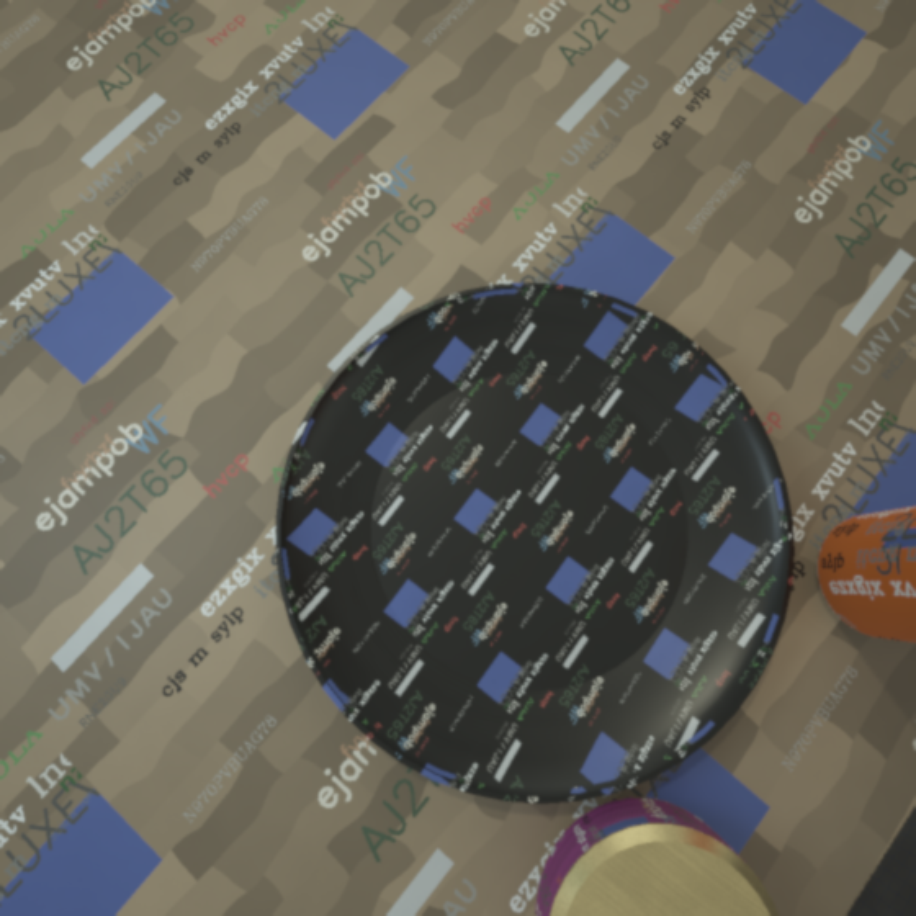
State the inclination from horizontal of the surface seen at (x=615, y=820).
90 degrees
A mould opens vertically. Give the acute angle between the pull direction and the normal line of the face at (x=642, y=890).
0 degrees
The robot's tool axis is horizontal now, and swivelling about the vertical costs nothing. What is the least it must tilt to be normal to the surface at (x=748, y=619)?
63 degrees
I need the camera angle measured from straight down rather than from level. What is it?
12 degrees
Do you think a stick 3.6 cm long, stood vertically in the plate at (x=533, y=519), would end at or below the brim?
nope
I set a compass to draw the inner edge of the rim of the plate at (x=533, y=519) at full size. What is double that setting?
21.4 cm
